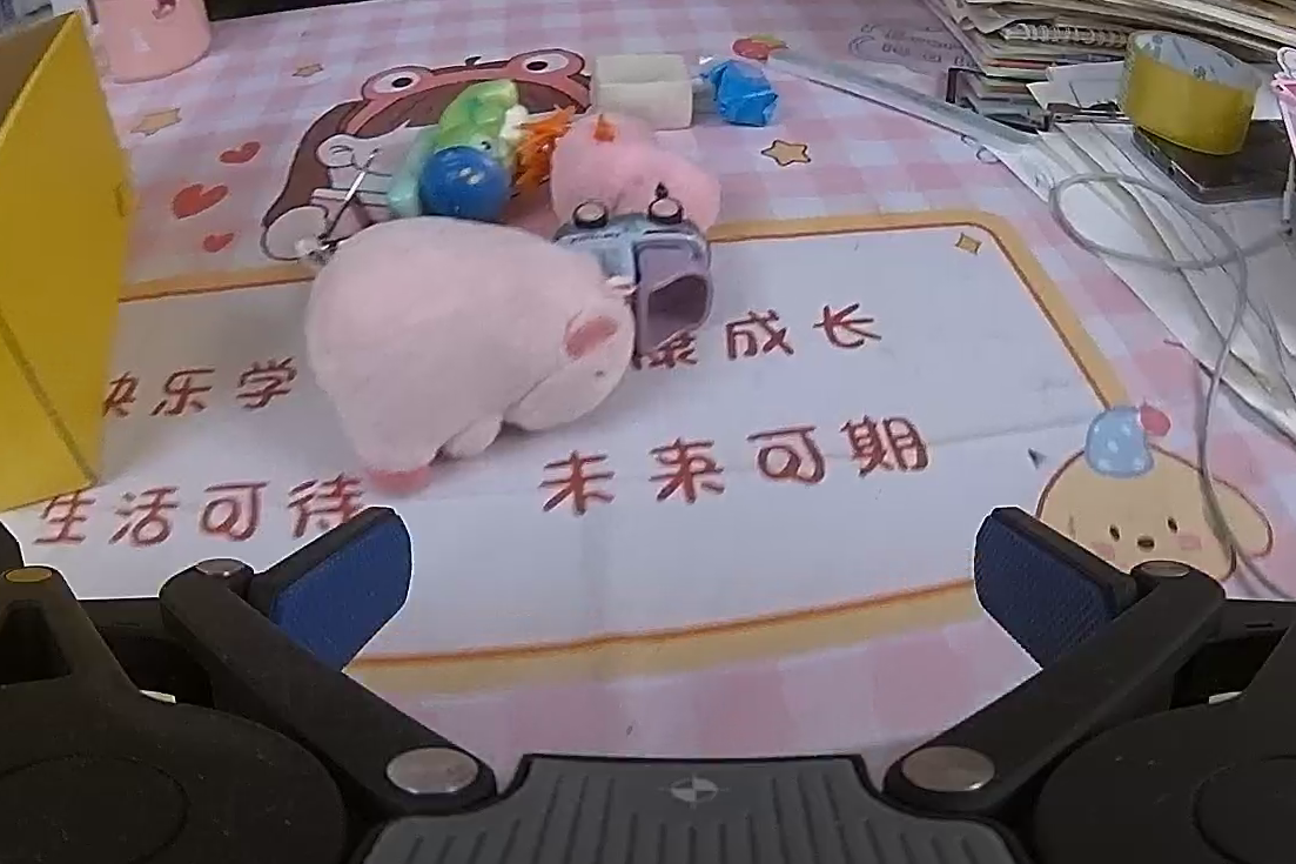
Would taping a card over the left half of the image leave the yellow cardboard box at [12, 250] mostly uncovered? no
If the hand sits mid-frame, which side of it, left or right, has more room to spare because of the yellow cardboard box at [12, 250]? right
